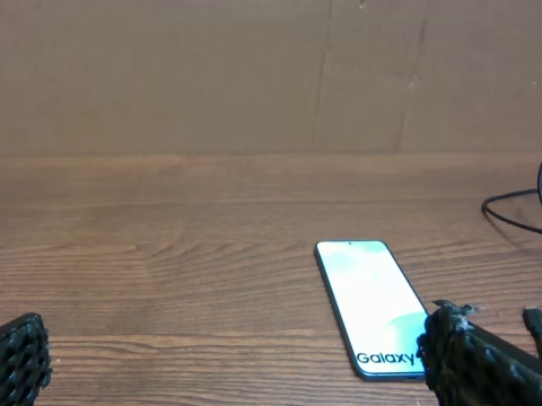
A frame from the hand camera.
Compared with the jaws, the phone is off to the right.
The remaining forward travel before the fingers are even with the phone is 0.16 m.
